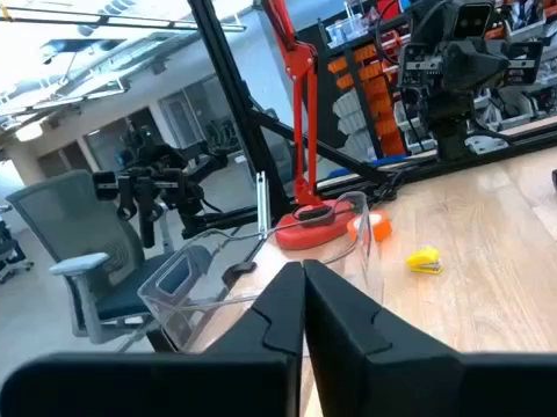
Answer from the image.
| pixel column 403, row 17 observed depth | 210.7 cm |
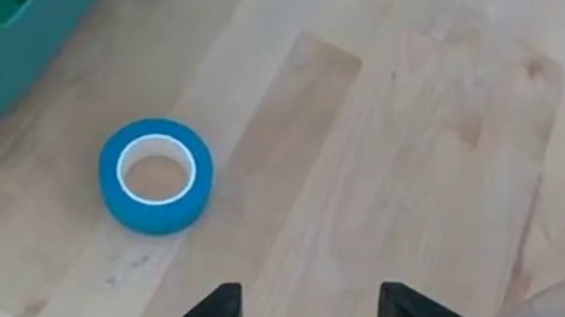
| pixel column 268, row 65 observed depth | 37.3 cm |
